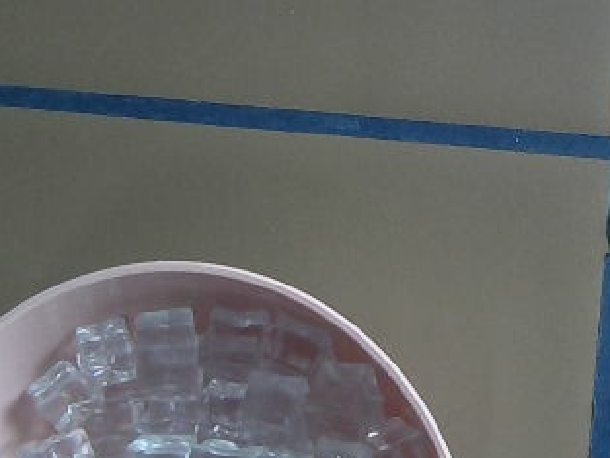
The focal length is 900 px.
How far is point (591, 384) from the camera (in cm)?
37.7
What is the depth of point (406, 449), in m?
0.331
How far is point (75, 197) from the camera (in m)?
0.407
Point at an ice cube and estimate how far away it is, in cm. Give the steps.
Position in the image: (65, 394)
Opposite edges: (42, 374), (85, 416)
Size in the image = sqrt((85 - 42)^2 + (416 - 374)^2) = 60 px
Real size ≈ 2.3 cm
Depth = focal length * real size / size in the image = 900 * 2.3 / 60 = 34.5 cm
